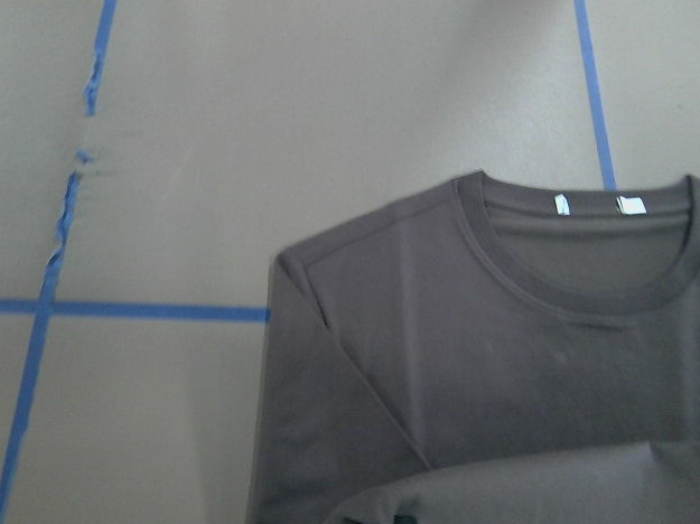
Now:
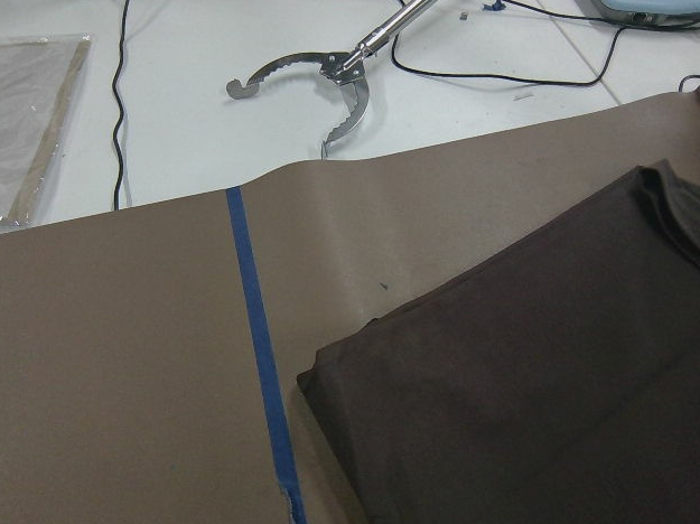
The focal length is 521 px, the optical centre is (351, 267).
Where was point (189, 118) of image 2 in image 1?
out of view
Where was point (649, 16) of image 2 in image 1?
out of view
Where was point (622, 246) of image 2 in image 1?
out of view
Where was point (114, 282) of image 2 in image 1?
out of view
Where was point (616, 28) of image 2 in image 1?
out of view
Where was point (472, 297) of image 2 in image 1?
out of view
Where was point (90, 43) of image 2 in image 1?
out of view
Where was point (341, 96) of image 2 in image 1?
out of view
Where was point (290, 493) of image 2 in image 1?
[100, 60]
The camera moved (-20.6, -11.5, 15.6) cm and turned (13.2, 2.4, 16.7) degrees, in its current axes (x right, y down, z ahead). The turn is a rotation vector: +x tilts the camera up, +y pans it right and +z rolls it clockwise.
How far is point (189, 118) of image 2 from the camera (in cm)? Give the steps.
Same point in image 1: out of view, so can't triangulate
Estimated depth ≈ 55.1 cm
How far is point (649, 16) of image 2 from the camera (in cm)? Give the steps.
Same point in image 1: out of view, so can't triangulate
Estimated depth ≈ 60.9 cm
